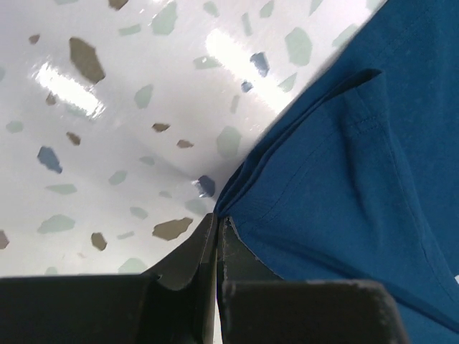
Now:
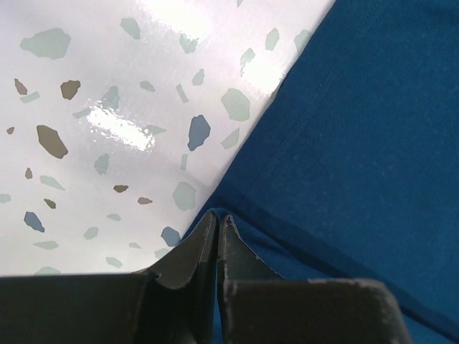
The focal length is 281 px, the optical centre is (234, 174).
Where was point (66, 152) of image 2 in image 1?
[103, 76]
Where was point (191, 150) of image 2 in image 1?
[244, 91]
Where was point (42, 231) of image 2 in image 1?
[59, 171]
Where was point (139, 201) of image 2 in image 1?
[178, 144]
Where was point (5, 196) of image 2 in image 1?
[16, 124]
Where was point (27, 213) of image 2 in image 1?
[43, 148]
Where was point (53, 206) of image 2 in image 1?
[77, 142]
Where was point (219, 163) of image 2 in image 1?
[270, 110]
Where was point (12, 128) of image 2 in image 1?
[37, 36]
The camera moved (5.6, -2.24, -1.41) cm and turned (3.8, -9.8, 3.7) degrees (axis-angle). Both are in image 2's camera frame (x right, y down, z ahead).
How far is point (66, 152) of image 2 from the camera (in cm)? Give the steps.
Match in image 1: (103, 76)
Lens distortion: small
Corrected for the turn = (103, 76) rotated by (-3.8, 9.8, -3.7) degrees = (155, 108)
Shift in x = 155 - 66 = 89 px
Pixels from centre = 155 - 234 = -79 px
Depth = (focal length * move right - pixels from centre * move ahead) / shift = (281 * 5.6 - (-79) * (-1.41)) / 89 = (1573.6 - 111.39) / 89 = 1462.21 / 89 = 16.4 cm
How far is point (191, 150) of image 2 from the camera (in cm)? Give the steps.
Match in image 1: (244, 91)
Lens distortion: small
Corrected for the turn = (244, 91) rotated by (-3.8, 9.8, -3.7) degrees = (287, 108)
Shift in x = 287 - 191 = 96 px
Pixels from centre = 287 - 234 = 53 px
Depth = (focal length * move right - pixels from centre * move ahead) / shift = (281 * 5.6 - 53 * (-1.41)) / 96 = (1573.6 - (-74.73)) / 96 = 1648.33 / 96 = 17.2 cm
